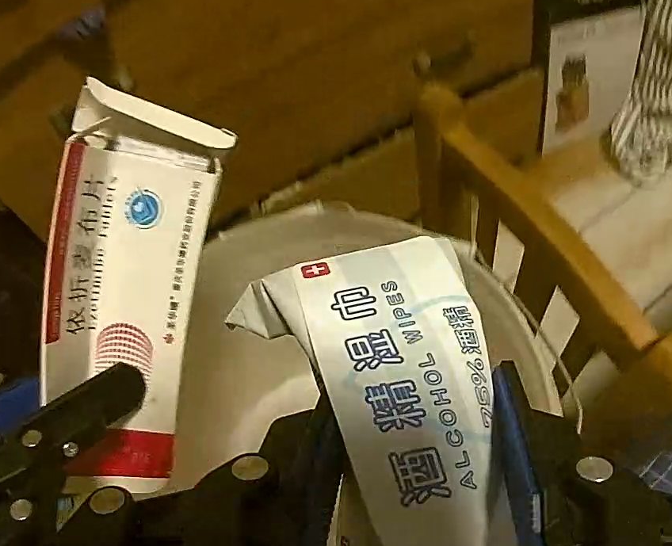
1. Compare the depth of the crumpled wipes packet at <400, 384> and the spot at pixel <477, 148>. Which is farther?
The spot at pixel <477, 148>
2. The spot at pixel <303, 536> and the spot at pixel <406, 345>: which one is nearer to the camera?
The spot at pixel <303, 536>
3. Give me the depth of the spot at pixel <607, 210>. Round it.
79 cm
